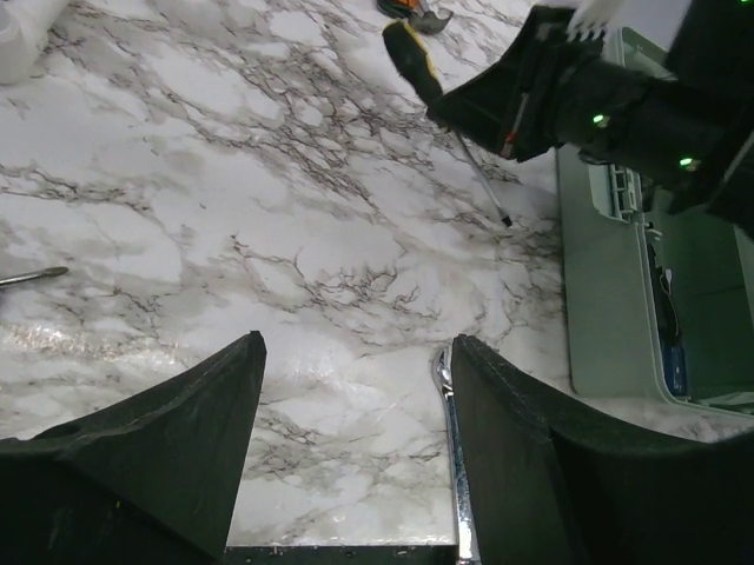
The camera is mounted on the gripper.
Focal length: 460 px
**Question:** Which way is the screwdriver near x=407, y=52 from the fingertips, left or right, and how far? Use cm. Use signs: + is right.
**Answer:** 2.9

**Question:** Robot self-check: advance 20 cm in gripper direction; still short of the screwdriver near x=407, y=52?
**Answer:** yep

